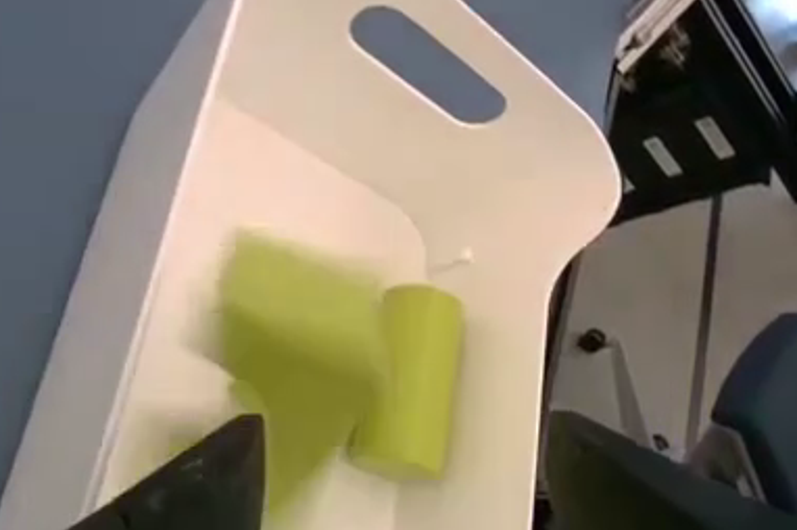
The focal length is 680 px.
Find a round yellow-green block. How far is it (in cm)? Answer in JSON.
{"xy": [409, 372], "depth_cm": 21.2}
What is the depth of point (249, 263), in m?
0.20
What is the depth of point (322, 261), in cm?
22.6
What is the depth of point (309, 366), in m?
0.20
